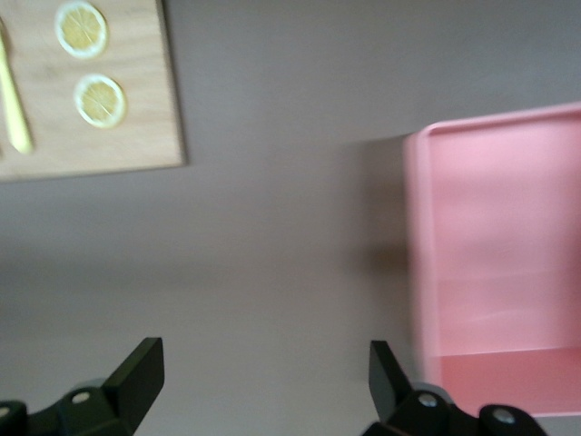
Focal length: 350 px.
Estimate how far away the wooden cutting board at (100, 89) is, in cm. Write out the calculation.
Physical span ≈ 19.1 cm
Edge pixels: (18, 89), (173, 89)
Span in pixels = 173 - 18 = 155 px
Depth = focal length · physical span / span in pixels = 350 · 19.1 / 155 = 43.1 cm
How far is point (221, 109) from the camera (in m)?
0.424
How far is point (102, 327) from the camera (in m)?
0.508
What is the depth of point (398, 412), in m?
0.100
